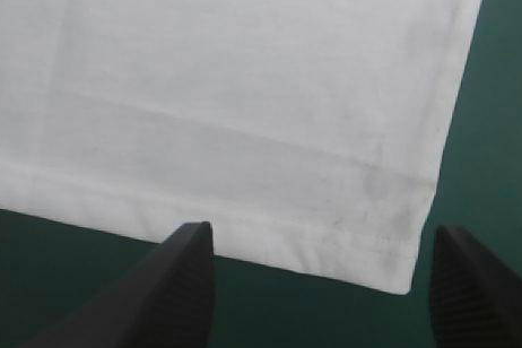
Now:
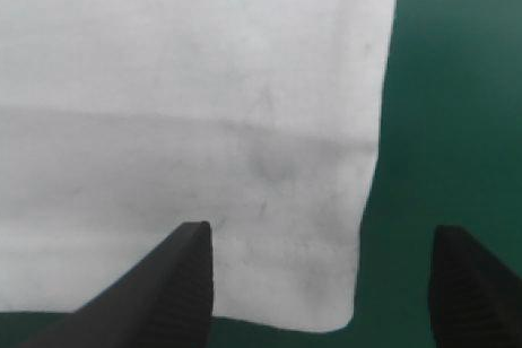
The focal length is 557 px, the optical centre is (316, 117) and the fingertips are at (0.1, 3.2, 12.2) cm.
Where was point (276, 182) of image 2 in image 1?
[375, 200]
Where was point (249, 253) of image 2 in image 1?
[354, 240]
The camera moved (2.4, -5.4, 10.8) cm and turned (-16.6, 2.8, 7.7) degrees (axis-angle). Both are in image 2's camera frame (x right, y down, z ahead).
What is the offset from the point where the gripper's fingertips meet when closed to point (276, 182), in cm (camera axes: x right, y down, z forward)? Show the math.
In image 1: (375, 200)
Lens distortion: small
Corrected for the turn = (375, 200) rotated by (16.6, -2.8, -7.7) degrees = (347, 31)
Parallax in y = 31 − 182 = -151 px
Pixels from centre = 31 − 117 = -86 px
Depth = (focal length × move down − pixels from centre × move ahead) / parallax = (557 × (-5.4) − (-86) × 10.8) / (-151) = (-3007.8 − (-928.8)) / (-151) = -2079 / (-151) = 13.8 cm
Right of the camera = (x − centre x) × depth / focal length = (276 − 316) × 13.8 / 557 = -1.0 cm
Down from the camera = (y − centre y) × depth / focal length = (182 − 117) × 13.8 / 557 = 1.6 cm
From the fingertips = (right, down, depth) − fingertips = (-1.0, 1.6, 13.8) − (0.1, 3.2, 12.2) = (-1.1, -1.6, 1.6) cm
Between the fingers? no
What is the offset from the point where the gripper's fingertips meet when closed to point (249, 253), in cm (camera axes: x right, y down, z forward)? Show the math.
In image 1: (354, 240)
Lens distortion: small
Corrected for the turn = (354, 240) rotated by (16.6, -2.8, -7.7) degrees = (331, 73)
Parallax in y = 73 − 253 = -180 px
Pixels from centre = 73 − 117 = -44 px
Depth = (focal length × move down − pixels from centre × move ahead) / parallax = (557 × (-5.4) − (-44) × 10.8) / (-180) = (-3007.8 − (-475.2)) / (-180) = -2532.6 / (-180) = 14.1 cm
Right of the camera = (x − centre x) × depth / focal length = (249 − 316) × 14.1 / 557 = -1.7 cm
Down from the camera = (y − centre y) × depth / focal length = (253 − 117) × 14.1 / 557 = 3.4 cm
From the fingertips = (right, down, depth) − fingertips = (-1.7, 3.4, 14.1) − (0.1, 3.2, 12.2) = (-1.8, 0.2, 1.9) cm
Between the fingers? no
